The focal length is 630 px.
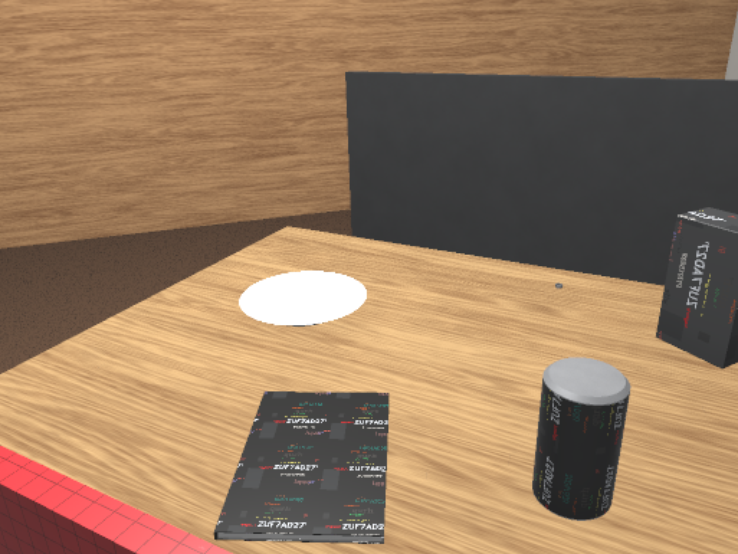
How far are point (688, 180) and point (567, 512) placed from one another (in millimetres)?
811

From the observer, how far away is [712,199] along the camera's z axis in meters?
1.11

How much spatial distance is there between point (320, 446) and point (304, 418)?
0.05 m

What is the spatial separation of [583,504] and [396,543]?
155mm

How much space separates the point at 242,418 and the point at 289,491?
138 mm

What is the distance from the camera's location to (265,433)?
626mm

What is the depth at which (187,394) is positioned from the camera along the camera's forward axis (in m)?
0.71

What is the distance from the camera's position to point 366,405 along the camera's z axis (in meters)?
0.67

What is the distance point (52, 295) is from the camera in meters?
2.46

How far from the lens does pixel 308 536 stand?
0.51m

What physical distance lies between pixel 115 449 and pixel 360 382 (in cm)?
26.7

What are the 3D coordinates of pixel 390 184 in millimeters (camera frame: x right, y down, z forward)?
(48, -205, 1411)

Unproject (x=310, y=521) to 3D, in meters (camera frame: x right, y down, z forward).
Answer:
(-0.049, 0.201, 0.518)

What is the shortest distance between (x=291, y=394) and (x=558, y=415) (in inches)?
12.00

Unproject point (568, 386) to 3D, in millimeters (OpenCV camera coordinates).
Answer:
(155, 85, 490)

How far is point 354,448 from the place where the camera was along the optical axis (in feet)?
1.98

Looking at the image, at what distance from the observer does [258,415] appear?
0.66 m

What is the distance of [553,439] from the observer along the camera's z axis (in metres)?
0.50
